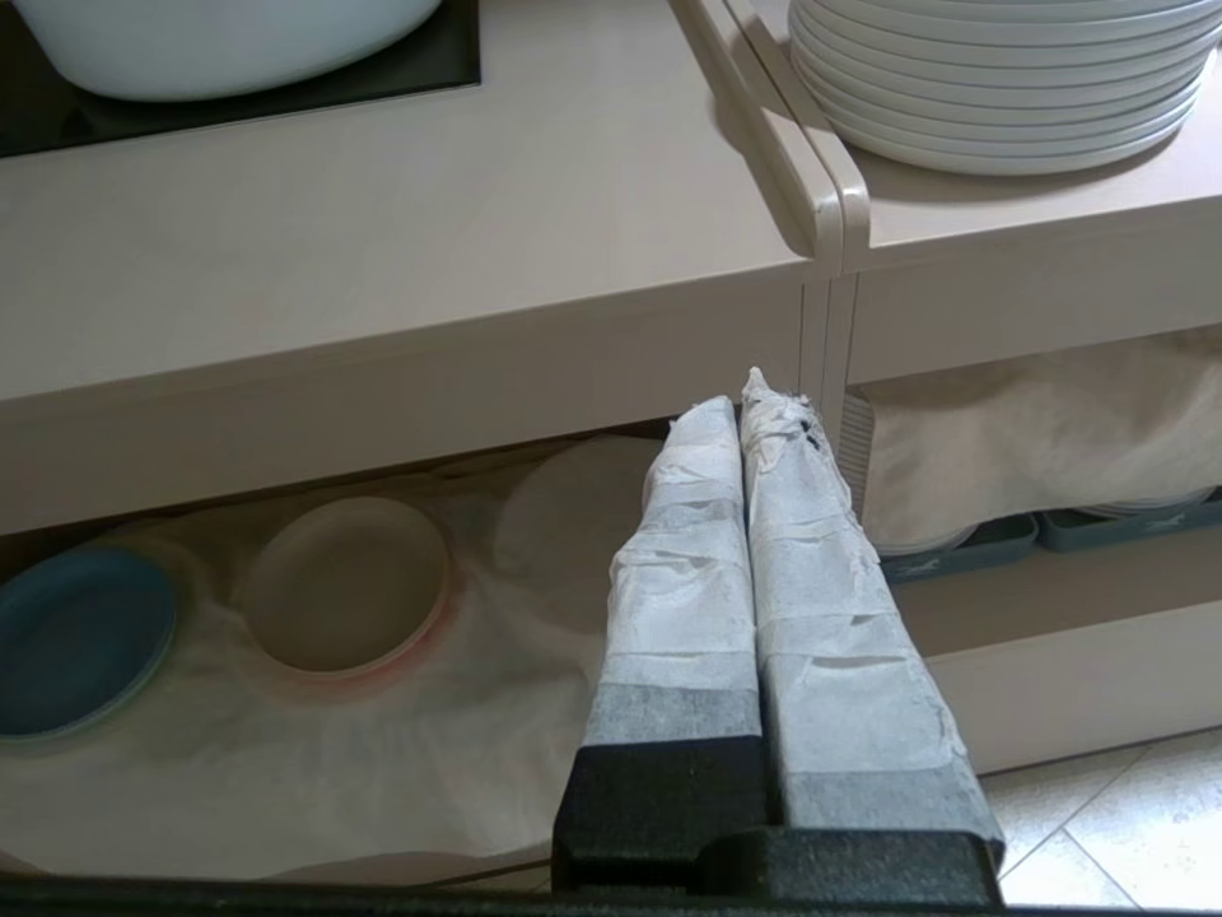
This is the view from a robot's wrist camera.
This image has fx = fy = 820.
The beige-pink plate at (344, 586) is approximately 194 mm in width.
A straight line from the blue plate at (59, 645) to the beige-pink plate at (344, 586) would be 274 mm long.
